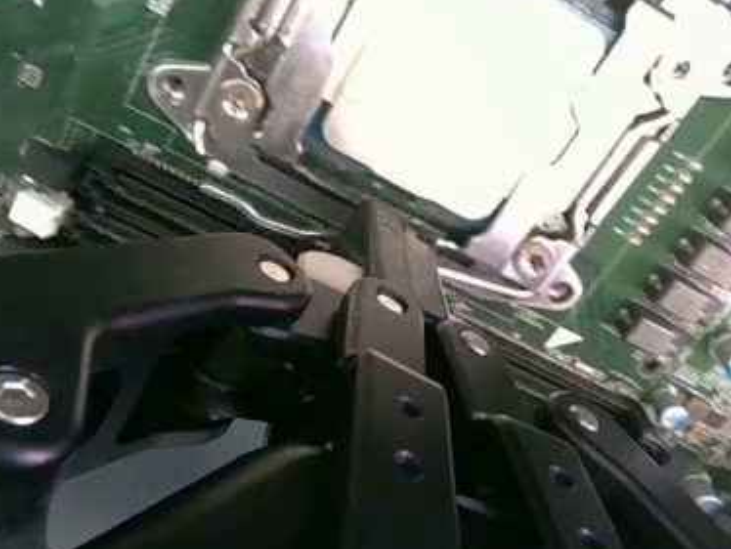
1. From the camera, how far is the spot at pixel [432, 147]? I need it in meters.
0.152
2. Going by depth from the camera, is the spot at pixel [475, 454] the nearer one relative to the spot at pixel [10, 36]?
Yes
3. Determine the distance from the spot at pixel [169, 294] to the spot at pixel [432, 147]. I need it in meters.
0.074
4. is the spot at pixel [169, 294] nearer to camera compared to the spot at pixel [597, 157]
Yes
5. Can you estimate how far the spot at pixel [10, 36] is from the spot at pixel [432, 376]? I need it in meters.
0.104
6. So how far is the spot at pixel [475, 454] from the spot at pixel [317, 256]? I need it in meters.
0.046
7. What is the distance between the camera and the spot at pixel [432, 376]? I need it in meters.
0.119
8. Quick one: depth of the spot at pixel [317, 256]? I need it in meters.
0.132
